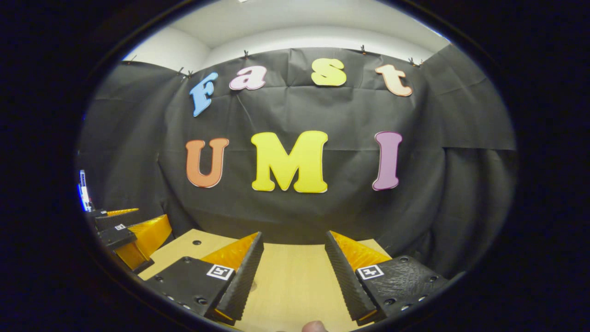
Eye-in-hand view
### camera distance: pixel (212, 256) less than pixel (235, 176)?
A) No
B) Yes
B) Yes

### Please tell me the depth of pixel (241, 114) as seen from the camera.
A) 69.2 cm
B) 139.4 cm
C) 197.8 cm
D) 98.2 cm
A) 69.2 cm

### How far do you reckon pixel (203, 194) is from pixel (212, 256)?
A) 76.0 cm
B) 31.1 cm
C) 19.9 cm
D) 48.6 cm
A) 76.0 cm

### How far back from the lens is pixel (311, 226)?
A) 68.0 cm
B) 118.0 cm
C) 39.2 cm
D) 204.9 cm
A) 68.0 cm

### How far off is pixel (203, 194) from whoever took this picture?
A) 69.3 cm
B) 143.4 cm
C) 613.5 cm
D) 296.6 cm
A) 69.3 cm

### Please report the distance between the lens and pixel (209, 176).
A) 69.6 cm
B) 37.8 cm
C) 20.5 cm
D) 11.1 cm
A) 69.6 cm

### If I'm looking through this camera, how far away is pixel (230, 173)?
A) 316.3 cm
B) 69.7 cm
C) 148.5 cm
D) 32.7 cm
B) 69.7 cm

